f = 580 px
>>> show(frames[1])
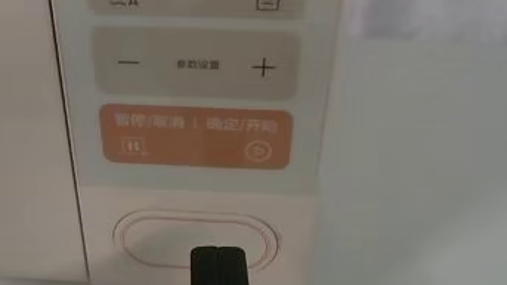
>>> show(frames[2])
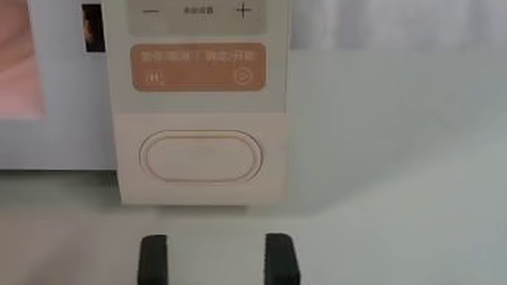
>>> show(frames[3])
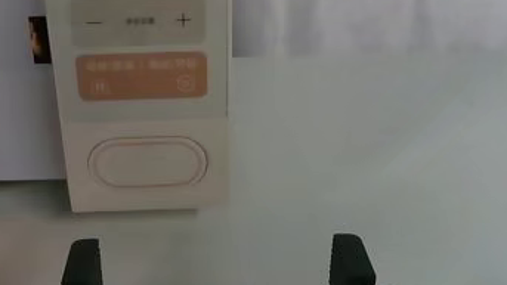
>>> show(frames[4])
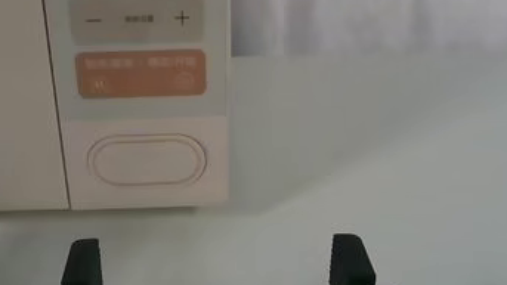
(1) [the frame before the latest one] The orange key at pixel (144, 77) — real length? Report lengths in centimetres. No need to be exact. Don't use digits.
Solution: Six centimetres.
